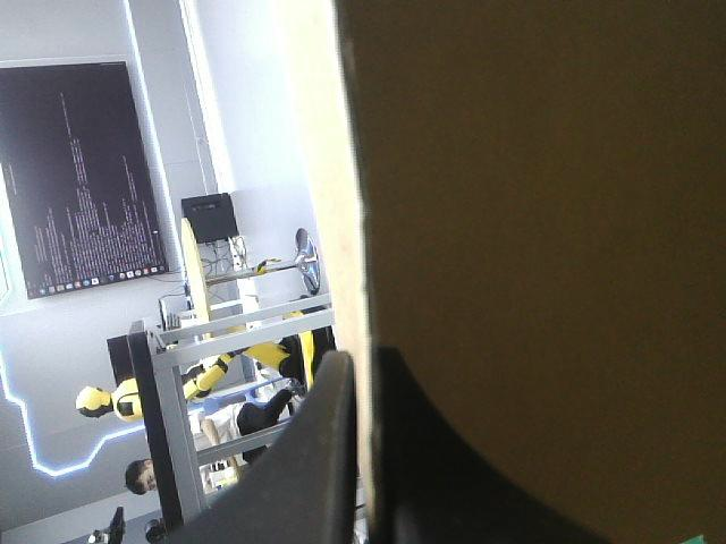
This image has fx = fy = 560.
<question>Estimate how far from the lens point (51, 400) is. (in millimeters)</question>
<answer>5147mm</answer>
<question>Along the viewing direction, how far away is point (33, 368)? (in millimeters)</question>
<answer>5174mm</answer>
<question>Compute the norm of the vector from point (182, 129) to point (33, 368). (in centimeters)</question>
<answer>260.6cm</answer>
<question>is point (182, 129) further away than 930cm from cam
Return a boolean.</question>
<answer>false</answer>
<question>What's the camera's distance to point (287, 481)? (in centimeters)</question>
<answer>7.2cm</answer>
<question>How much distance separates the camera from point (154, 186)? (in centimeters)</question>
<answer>561.1cm</answer>
